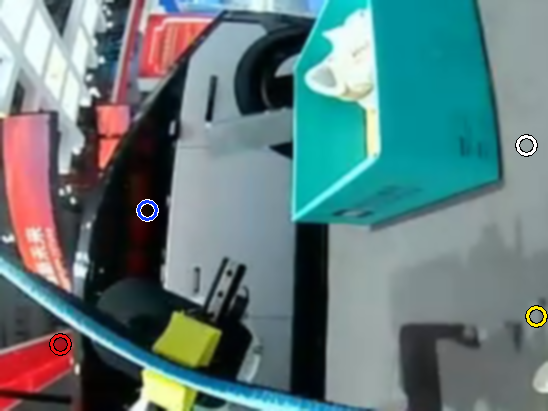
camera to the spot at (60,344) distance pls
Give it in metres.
Approx. 6.2 m

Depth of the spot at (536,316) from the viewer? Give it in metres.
Approx. 0.3 m

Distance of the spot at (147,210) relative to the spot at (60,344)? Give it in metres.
Approx. 5.0 m

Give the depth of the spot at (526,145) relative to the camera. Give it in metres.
Approx. 0.4 m

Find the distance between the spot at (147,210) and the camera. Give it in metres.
Approx. 2.7 m

